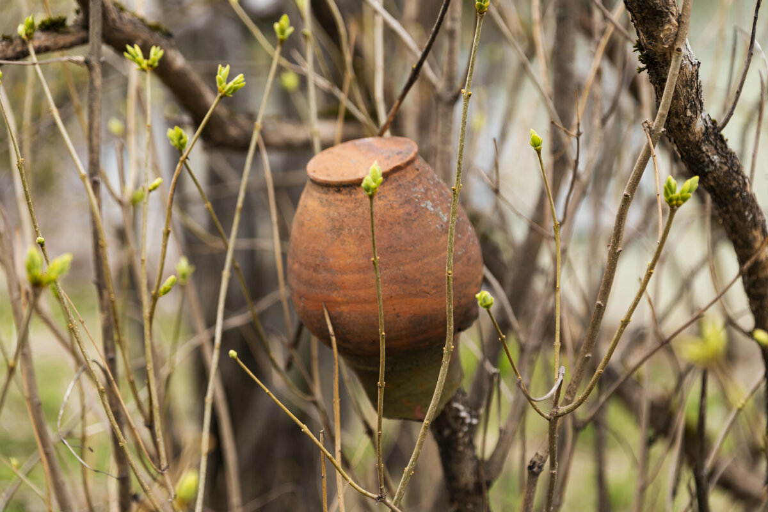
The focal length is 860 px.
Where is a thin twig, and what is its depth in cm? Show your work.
Pixel: (450, 272)
Edges: (396, 503), (480, 15)
Size in pixels = √((480 - 396)² + (503 - 15)²) = 495 px
Real size ≈ 36.2 cm
Depth = focal length × real size / size in pixels = 860 × 36.2 / 495 = 62.9 cm
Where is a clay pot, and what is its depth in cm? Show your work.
Pixel: (400, 259)
Edges: (354, 142), (418, 418)
Size in pixels = √((418 - 354)² + (418 - 142)²) = 283 px
Real size ≈ 23.7 cm
Depth = focal length × real size / size in pixels = 860 × 23.7 / 283 = 72.0 cm
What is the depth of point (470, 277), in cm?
72.8
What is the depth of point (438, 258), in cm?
70.6
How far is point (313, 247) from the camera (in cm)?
72.2
